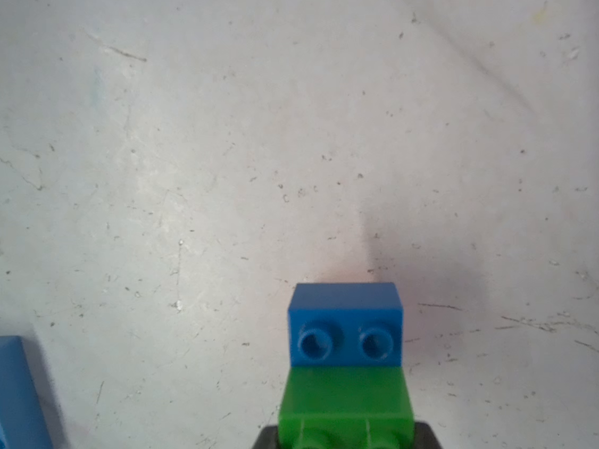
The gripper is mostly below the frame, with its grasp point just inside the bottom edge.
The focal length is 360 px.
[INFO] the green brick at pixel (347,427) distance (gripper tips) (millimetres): 17
